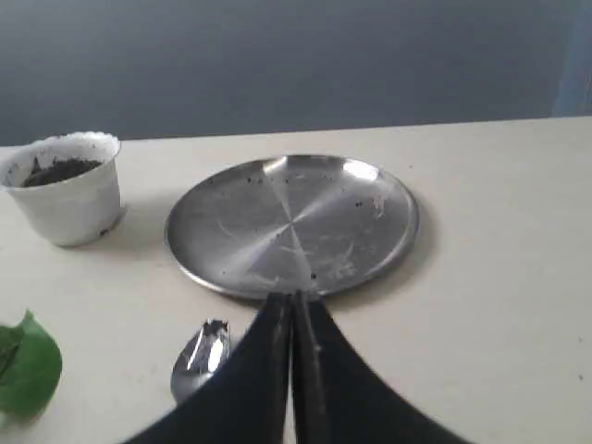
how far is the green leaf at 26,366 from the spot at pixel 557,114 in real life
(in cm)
97.9

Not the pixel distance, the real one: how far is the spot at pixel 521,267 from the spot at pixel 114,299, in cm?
35.8

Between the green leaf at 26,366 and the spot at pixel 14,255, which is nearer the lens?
green leaf at 26,366

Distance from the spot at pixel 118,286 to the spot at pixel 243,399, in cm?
38.6

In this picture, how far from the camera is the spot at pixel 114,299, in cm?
40.7

